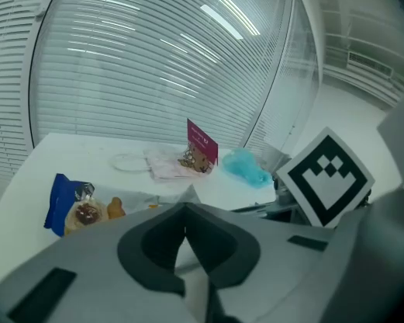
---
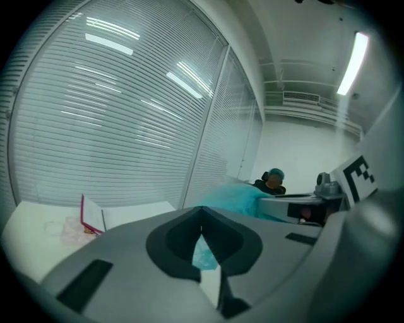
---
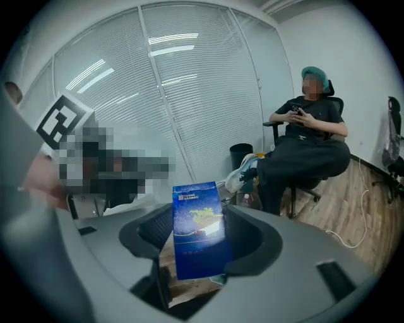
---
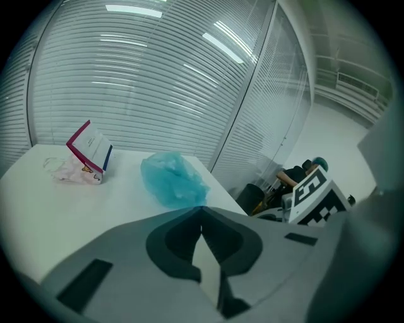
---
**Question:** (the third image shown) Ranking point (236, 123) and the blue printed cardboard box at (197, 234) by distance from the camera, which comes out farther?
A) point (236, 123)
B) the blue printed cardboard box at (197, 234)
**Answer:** A) point (236, 123)

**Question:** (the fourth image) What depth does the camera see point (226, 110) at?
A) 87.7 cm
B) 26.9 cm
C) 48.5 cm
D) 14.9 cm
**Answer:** C) 48.5 cm

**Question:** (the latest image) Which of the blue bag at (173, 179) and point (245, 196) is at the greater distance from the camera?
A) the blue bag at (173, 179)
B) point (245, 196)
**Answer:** B) point (245, 196)

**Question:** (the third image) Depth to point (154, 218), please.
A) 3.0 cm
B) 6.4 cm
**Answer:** B) 6.4 cm

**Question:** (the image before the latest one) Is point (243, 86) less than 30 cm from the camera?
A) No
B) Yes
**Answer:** A) No

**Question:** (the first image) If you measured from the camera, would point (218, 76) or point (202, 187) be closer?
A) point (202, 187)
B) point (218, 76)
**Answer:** A) point (202, 187)

